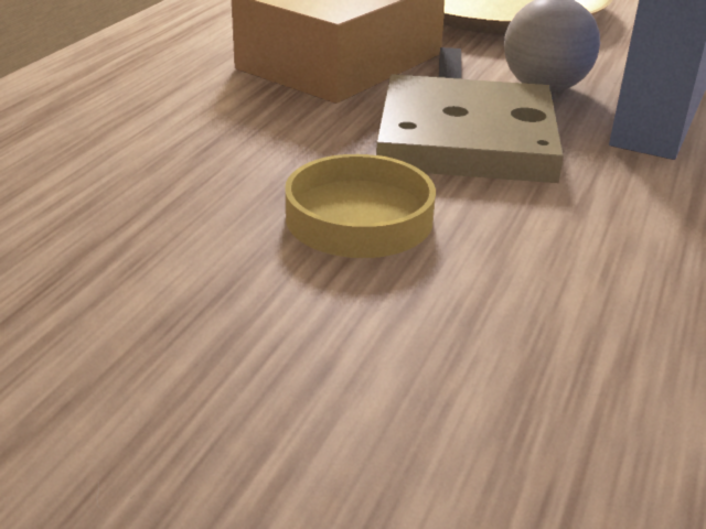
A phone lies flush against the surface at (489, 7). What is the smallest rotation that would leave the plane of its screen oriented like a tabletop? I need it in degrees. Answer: 0 degrees.
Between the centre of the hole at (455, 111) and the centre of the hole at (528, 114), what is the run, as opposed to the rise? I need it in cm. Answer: 3.9 centimetres.
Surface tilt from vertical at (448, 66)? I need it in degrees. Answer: 90 degrees.
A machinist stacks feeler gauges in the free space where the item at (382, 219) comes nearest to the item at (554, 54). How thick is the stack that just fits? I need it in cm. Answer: 13.8 centimetres.
